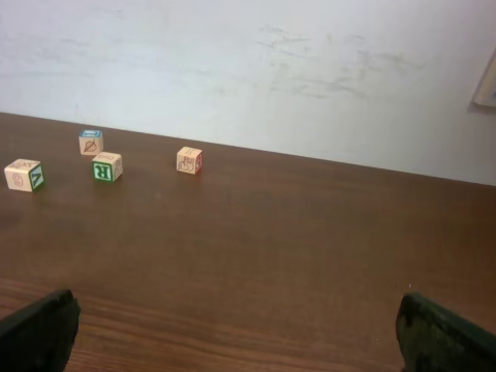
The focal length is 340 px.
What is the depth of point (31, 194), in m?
0.42
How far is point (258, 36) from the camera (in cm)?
53.5
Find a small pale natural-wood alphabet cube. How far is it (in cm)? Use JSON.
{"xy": [24, 172], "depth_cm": 41.0}
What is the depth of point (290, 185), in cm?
52.5
